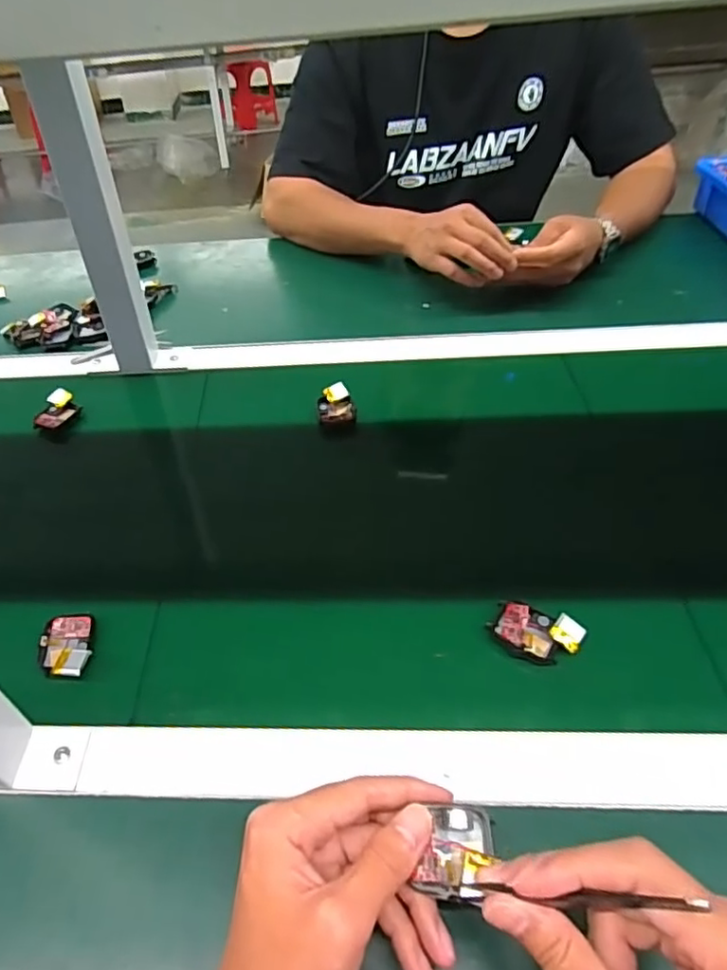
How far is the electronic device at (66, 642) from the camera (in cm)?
43.5
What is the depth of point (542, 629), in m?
0.403
